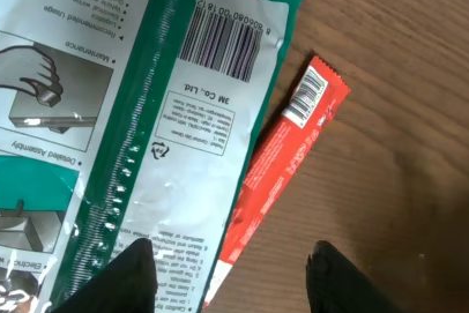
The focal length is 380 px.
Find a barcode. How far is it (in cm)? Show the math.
Location: (222, 41)
Endpoints: (187, 31), (256, 55)
Apparent size = √((256 - 187)² + (55 - 31)²) = 73 px
Real size ≈ 3.7 cm
Depth = focal length · real size / apparent size = 380 · 3.7 / 73 = 19.3 cm
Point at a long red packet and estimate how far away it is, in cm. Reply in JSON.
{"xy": [322, 91], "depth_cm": 21.5}
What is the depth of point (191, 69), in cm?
17.9
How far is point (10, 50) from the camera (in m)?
0.154
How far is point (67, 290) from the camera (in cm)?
16.9
